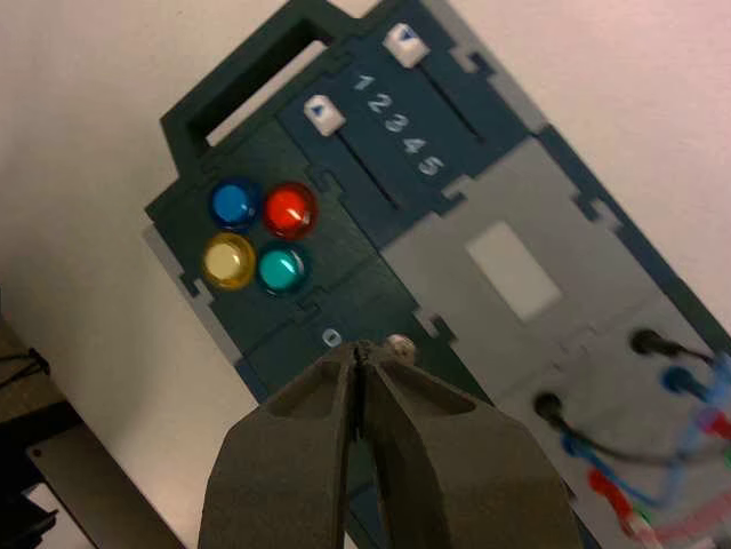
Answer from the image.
[request] The surface at (95, 454) is how far from the camera, in millimetres?
[reply] ~547mm
[request] quick q: the surface at (629, 81) under 230mm from the cam?
[reply] No
[request] How far off is the surface at (125, 128) from whoever took this picture, in millimetres?
[reply] ~383mm
[request] Give the 3D distance separating the surface at (95, 454) and the surface at (523, 25). (in millimetres)
[reply] ~610mm
[request] Looking at this photo, what's the depth of the surface at (71, 216), in millimetres?
[reply] ~392mm
